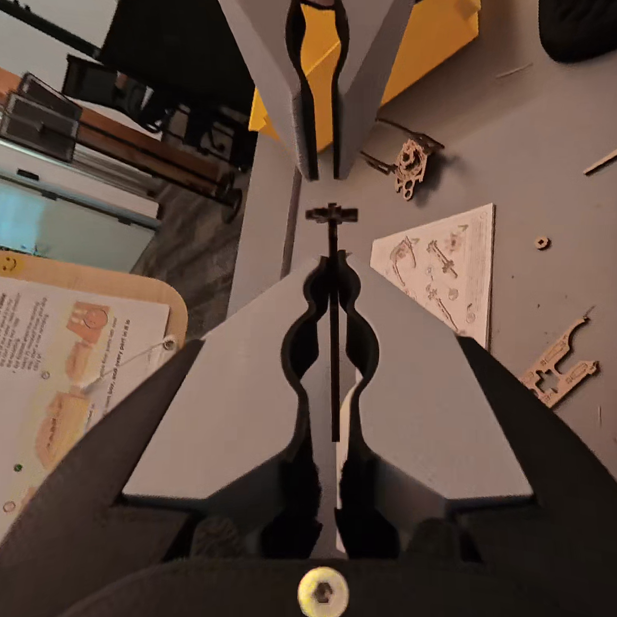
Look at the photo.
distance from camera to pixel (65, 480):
71 mm.
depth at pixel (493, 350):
312 mm.
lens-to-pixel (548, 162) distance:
311 mm.
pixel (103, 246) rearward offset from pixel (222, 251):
1664 mm.
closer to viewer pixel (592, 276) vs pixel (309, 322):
Pixel (309, 322).
